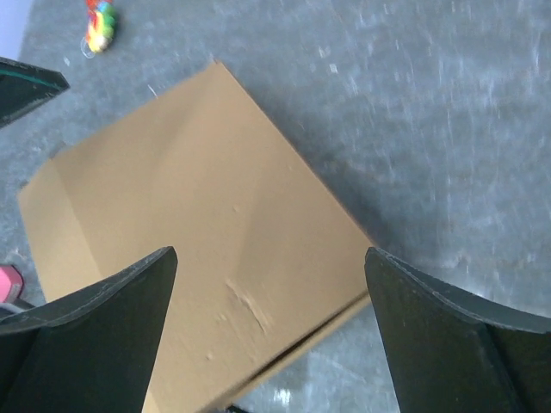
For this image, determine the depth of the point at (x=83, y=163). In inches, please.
11.7 in, roughly.

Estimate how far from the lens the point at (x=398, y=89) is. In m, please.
It's about 0.313 m away.

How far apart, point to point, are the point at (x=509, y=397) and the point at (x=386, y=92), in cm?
About 29.9 cm apart.

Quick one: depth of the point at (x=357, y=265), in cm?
23.7 cm or so.

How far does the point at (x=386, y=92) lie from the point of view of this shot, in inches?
Somewhere near 12.5 in.

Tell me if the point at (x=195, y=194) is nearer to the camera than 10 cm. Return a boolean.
False

